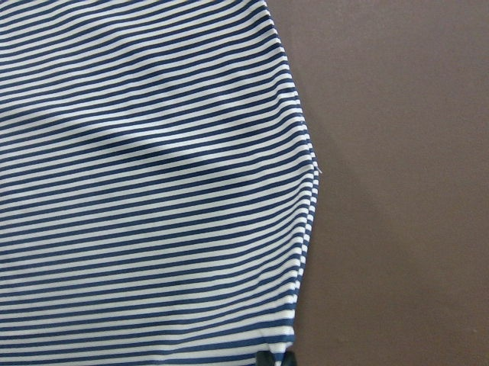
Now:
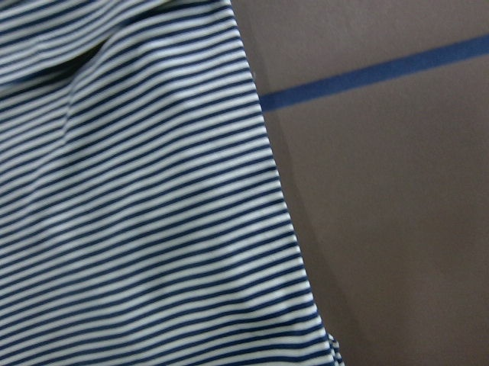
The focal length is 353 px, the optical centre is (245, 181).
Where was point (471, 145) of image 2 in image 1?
out of view
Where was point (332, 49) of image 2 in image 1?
out of view
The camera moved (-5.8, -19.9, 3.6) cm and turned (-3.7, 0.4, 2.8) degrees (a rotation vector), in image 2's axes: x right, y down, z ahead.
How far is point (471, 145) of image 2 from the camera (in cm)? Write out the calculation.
Match in image 1: out of view, so can't triangulate
Depth by eye ≈ 18.2 cm
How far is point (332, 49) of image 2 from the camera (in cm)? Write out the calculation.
Match in image 1: out of view, so can't triangulate
Depth by eye ≈ 19.4 cm
